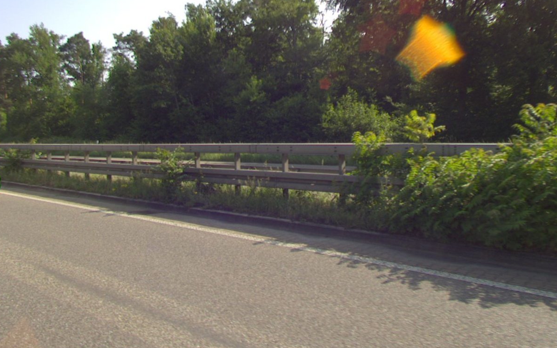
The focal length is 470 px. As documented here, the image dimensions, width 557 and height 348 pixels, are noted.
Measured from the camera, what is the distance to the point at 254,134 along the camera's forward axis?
140 ft

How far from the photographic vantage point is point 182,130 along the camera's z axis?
49.0m

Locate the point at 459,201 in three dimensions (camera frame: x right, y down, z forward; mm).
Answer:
(2307, 327, 6080)

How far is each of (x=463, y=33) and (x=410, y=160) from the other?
22.1m

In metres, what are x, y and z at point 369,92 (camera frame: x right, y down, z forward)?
(9.71, -8.57, 49.82)

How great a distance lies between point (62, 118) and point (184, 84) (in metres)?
30.9

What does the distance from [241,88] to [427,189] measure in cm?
3919

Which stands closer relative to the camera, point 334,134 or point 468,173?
point 468,173

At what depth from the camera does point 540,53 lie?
25.3 m

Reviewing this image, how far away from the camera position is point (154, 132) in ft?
170

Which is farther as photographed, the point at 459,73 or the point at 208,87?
the point at 208,87

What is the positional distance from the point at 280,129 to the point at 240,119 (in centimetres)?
428

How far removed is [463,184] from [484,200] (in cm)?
49

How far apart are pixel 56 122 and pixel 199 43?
3648 cm

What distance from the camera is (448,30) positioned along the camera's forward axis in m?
27.3

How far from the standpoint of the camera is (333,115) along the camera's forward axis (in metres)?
39.6

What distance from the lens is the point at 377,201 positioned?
7.28 m

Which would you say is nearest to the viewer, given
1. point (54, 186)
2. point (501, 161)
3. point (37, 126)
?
point (501, 161)

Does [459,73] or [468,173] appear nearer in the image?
[468,173]

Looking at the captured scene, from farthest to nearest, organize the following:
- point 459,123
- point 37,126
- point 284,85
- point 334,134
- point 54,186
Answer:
1. point 37,126
2. point 284,85
3. point 334,134
4. point 459,123
5. point 54,186

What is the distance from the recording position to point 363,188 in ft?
24.6

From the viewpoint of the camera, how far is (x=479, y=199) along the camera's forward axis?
589 cm

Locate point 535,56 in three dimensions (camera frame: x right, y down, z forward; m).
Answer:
(15.72, -7.03, 28.46)
